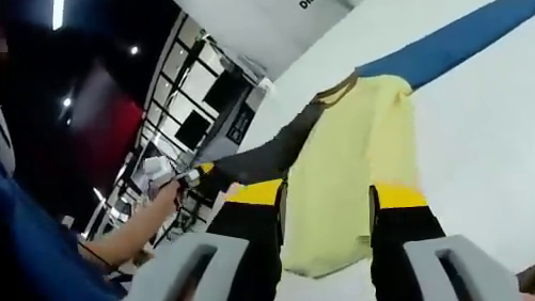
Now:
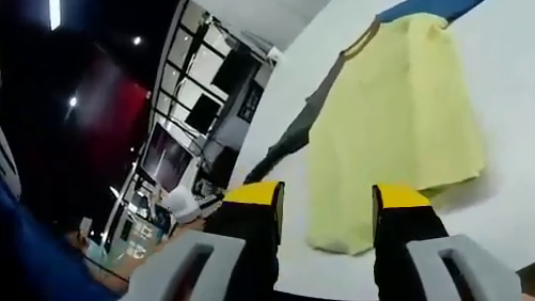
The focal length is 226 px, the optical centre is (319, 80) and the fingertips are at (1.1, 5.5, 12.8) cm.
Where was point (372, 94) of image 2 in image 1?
[340, 147]
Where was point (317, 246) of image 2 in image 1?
[286, 267]
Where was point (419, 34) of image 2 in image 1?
[386, 97]
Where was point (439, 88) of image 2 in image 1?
[395, 154]
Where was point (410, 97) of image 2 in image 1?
[369, 157]
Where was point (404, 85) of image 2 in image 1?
[366, 146]
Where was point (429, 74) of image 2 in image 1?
[386, 139]
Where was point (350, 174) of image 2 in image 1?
[318, 209]
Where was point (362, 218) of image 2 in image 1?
[323, 248]
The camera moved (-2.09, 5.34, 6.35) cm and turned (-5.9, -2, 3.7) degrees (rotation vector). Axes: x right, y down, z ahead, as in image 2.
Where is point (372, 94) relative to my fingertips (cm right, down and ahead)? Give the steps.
Match in image 1: (340, 147)
Lens distortion: small
With the camera's turn undone = (340, 147) rotated by (5.9, 2, -3.7) degrees = (351, 121)
Parallax in y = 121 − 94 = 27 px
Pixels from centre = 121 − 80 = 41 px
Depth = (focal length × move down − pixels from centre × move ahead) / parallax = (226 × 5.34 − 41 × 6.35) / 27 = (1206.84 − 260.35) / 27 = 946.49 / 27 = 35.1 cm
Right of the camera = (x − centre x) × depth / focal length = (372 − 319) × 35.1 / 226 = 8.2 cm
Down from the camera = (y − centre y) × depth / focal length = (94 − 80) × 35.1 / 226 = 2.2 cm
Offset = (right, down, depth) − fingertips = (8.2, 2.2, 35.1) − (1.1, 5.5, 12.8) = (7.1, -3.3, 22.3) cm
Between the fingers? no
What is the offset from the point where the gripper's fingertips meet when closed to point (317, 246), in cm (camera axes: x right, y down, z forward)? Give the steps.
Match in image 1: (286, 267)
Lens distortion: too large to triangulate
Depth by eye ≈ 21.7 cm
Right of the camera ≈ -0.3 cm
Down from the camera ≈ 19.9 cm
Offset = (right, down, depth) − fingertips = (-0.3, 19.9, 21.7) − (1.1, 5.5, 12.8) = (-1.4, 14.4, 8.9) cm
Between the fingers? no
